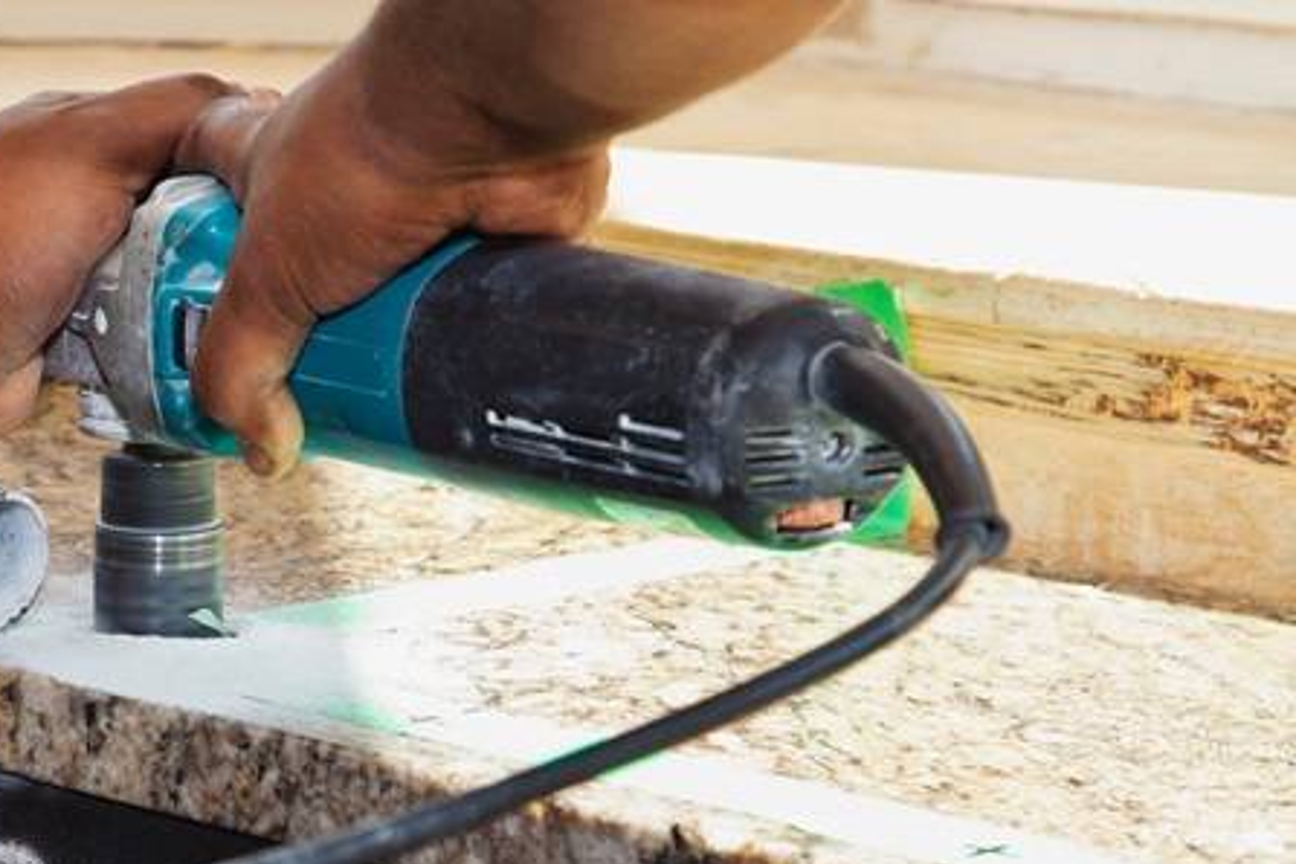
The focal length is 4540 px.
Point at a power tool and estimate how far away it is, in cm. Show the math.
Position in the image: (479, 392)
Edges: (44, 375), (897, 450)
Size in the image = √((897 − 44)² + (450 − 375)²) = 856 px
Physical size ≈ 28.0 cm
Distance = focal length × physical size / size in the image = 4540 × 28.0 / 856 = 148.5 cm
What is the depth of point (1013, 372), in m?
1.976
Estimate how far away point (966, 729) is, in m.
1.686
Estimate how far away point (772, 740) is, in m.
1.668
